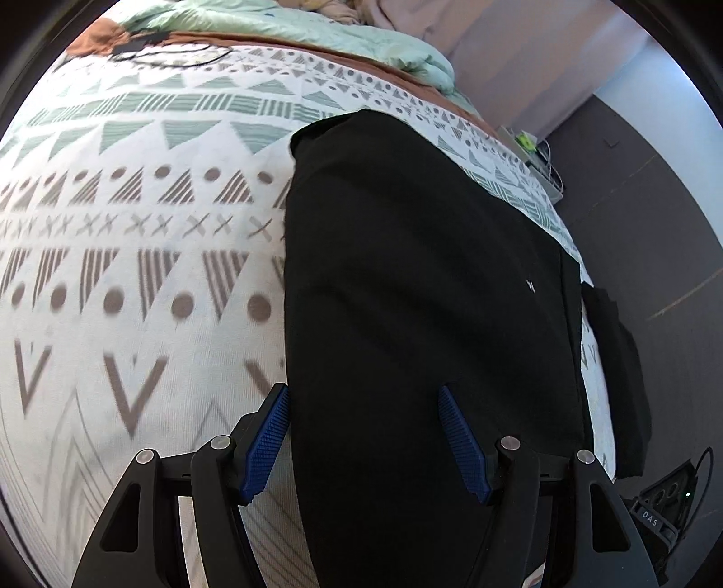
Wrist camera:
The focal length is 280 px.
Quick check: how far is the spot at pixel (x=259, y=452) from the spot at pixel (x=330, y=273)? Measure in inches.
3.4 in
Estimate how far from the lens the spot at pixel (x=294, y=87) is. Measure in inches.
12.3 in
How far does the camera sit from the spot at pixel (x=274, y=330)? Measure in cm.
14.7 cm
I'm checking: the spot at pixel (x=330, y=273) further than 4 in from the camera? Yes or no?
Yes
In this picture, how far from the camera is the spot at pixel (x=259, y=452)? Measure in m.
0.075 m
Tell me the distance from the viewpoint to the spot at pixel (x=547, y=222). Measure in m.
0.538 m
